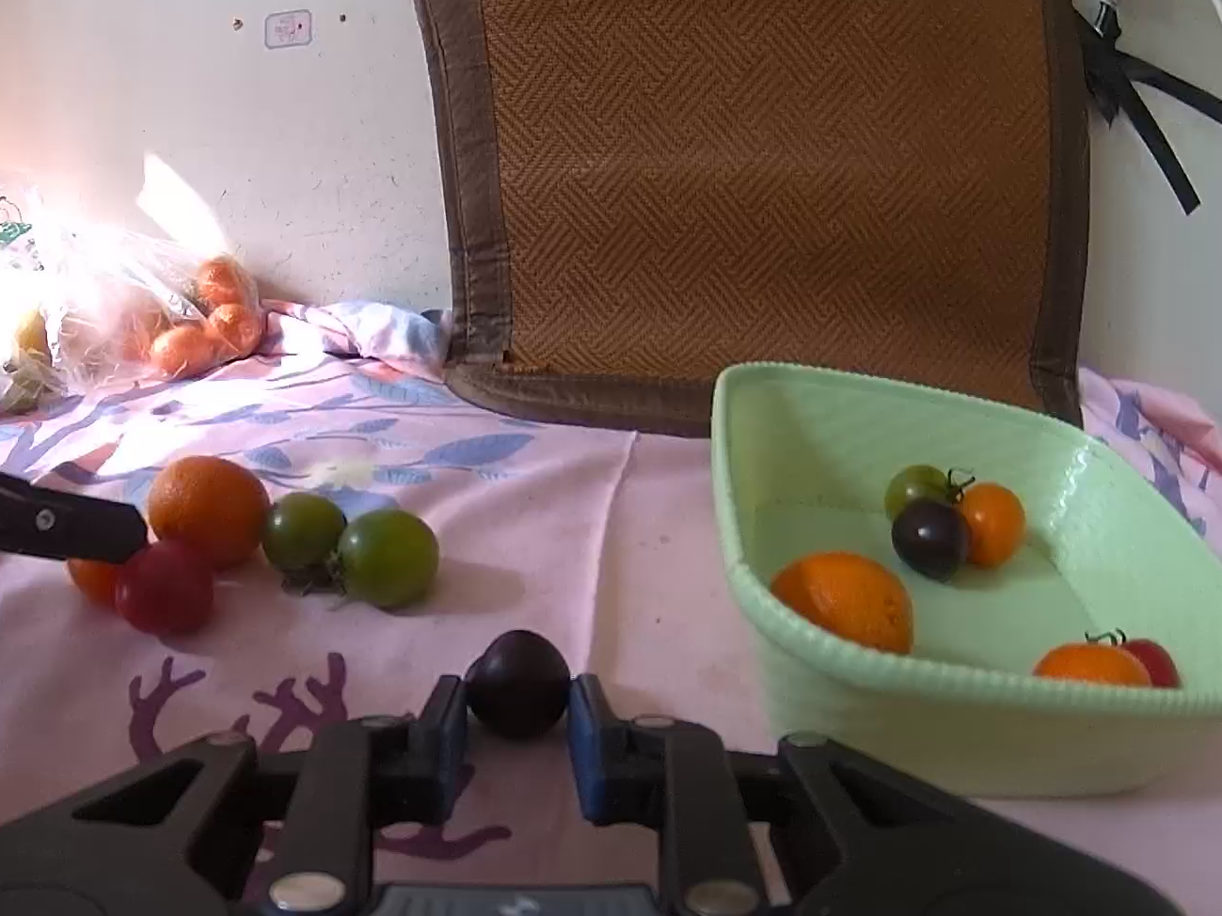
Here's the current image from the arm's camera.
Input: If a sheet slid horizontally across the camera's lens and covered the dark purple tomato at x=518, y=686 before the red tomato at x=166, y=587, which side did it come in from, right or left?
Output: right
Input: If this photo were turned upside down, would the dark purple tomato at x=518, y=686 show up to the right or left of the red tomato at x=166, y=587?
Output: left
